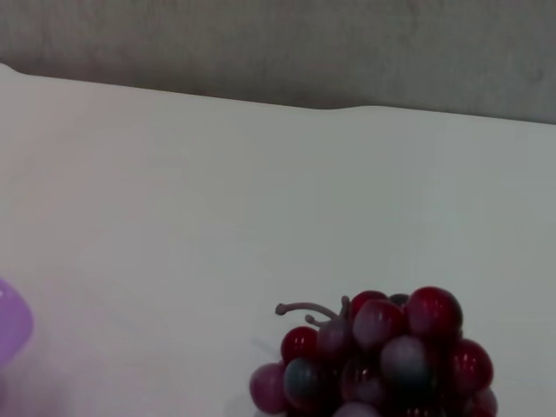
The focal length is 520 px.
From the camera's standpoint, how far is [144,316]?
272 millimetres

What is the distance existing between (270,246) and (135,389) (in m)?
0.119

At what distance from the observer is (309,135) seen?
0.446 metres

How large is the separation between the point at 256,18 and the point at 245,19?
0.44 inches

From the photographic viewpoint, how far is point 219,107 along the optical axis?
1.591ft

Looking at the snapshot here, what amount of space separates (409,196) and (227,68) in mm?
248

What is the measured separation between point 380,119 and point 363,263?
0.201 meters

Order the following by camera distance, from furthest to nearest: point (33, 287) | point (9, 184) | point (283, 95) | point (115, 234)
point (283, 95), point (9, 184), point (115, 234), point (33, 287)

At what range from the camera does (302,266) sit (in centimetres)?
30.8

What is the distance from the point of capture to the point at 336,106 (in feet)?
1.710

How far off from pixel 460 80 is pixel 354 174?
0.157m

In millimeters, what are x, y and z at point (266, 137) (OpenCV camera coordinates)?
(-15, -61, 441)

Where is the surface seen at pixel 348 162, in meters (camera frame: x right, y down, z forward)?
(0.051, -0.037, 0.412)

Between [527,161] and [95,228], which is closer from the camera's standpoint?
[95,228]

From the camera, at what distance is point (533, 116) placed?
48.0 centimetres

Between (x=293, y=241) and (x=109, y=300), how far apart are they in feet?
0.370

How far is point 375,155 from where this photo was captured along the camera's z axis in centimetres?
42.2

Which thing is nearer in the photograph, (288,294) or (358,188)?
(288,294)

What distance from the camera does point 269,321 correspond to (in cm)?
27.1

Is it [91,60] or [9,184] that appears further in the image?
[91,60]

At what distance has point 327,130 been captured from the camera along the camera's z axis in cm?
45.3

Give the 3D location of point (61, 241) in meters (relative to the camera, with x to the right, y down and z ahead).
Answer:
(-0.134, 0.019, 0.320)

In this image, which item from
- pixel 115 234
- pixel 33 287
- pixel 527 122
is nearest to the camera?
pixel 33 287
